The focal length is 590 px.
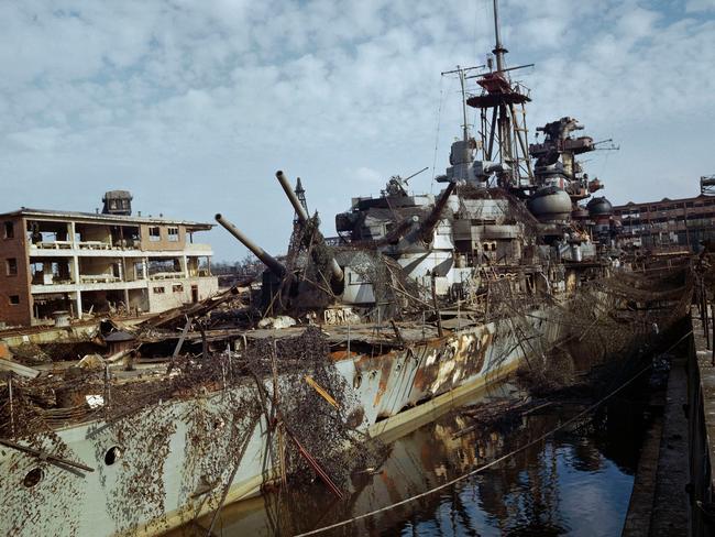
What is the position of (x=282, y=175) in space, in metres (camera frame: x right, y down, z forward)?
(-1.95, -2.40, 15.25)

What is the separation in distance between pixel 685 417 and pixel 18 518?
42.2 feet

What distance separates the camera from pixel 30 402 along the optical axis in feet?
28.9

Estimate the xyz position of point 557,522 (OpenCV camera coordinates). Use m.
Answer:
(3.63, 4.61, 10.73)

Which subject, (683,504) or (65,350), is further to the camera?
(65,350)

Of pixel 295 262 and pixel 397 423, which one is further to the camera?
pixel 295 262

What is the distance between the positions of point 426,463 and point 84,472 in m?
7.83

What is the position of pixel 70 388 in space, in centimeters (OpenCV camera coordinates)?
(-463, 195, 954)

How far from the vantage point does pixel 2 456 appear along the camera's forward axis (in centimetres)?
816

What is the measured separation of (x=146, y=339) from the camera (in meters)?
15.2

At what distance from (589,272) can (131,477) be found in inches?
1360

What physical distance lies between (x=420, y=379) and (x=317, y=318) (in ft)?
13.6

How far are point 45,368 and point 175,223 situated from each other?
1952cm

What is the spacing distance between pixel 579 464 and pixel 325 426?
5870mm

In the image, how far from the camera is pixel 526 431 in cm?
1552

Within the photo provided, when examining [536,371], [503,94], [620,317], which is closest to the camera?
[536,371]

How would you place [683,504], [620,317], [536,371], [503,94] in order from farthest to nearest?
1. [503,94]
2. [620,317]
3. [536,371]
4. [683,504]

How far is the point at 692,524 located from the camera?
7.17 metres

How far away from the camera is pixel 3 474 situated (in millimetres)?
8141

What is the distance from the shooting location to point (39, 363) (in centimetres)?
1448

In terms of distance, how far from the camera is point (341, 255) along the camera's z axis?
20.8 metres

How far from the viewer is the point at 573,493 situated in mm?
11938

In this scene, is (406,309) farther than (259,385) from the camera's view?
Yes
